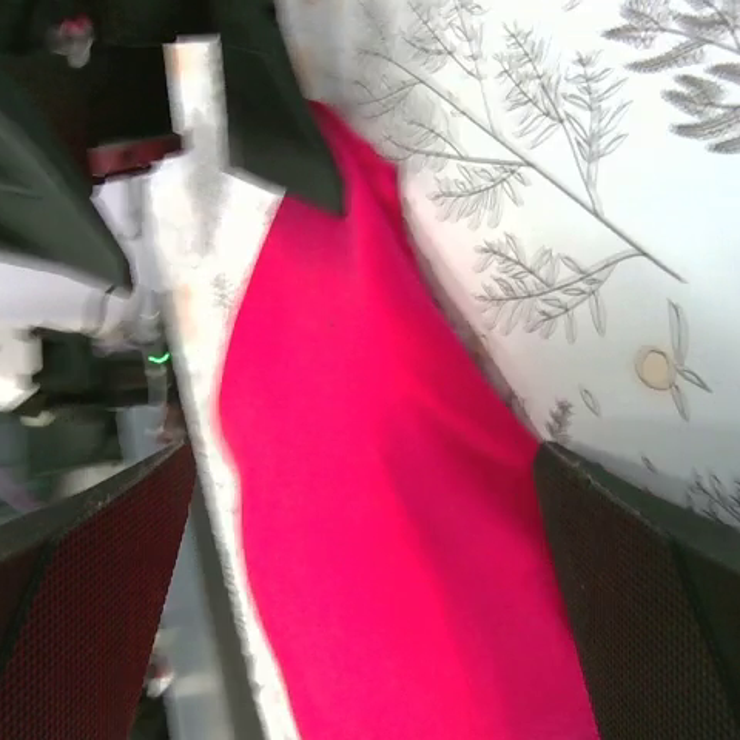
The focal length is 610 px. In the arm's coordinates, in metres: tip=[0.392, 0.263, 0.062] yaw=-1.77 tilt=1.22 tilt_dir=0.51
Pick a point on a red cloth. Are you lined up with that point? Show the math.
Red cloth: pixel (403, 578)
Where the gripper would land if lowered straight down: (482, 441)
Gap right in the image ≈ -0.047 m
Gap up in the image ≈ -0.059 m
Image right, in the arm's axes = (cos(yaw), sin(yaw)) = (cos(-1.77), sin(-1.77)) = (-0.198, -0.980)
Image up, in the arm's axes = (-sin(yaw), cos(yaw)) = (0.980, -0.198)
Move = gap right * image right + gap up * image up = -0.047 * (-0.198, -0.980) + (-0.059) * (0.980, -0.198) = (-0.049, 0.058) m
Target = tip + move = (0.392, 0.263) + (-0.049, 0.058) = (0.343, 0.321) m
Length of the move = sqrt((-0.049)^2 + 0.058^2) = 0.076 m
Lined up (within 0.02 m)? 0.076 >= 0.02, so no
